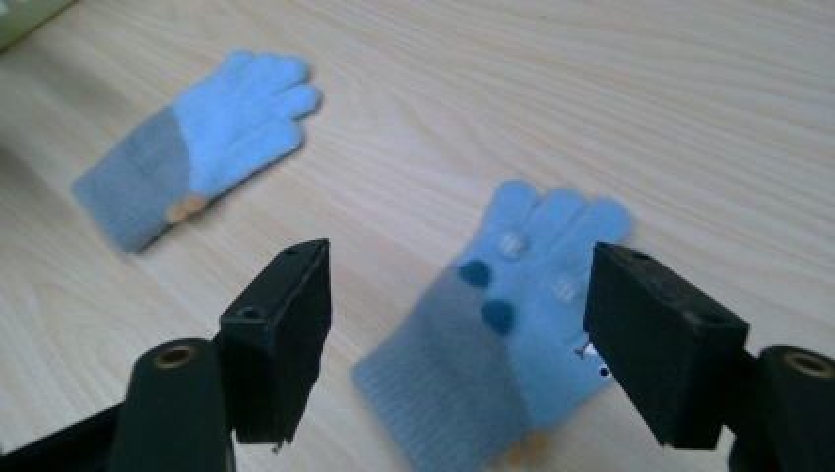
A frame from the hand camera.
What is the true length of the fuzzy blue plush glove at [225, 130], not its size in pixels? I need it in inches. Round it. 5
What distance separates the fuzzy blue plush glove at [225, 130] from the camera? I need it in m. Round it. 0.23
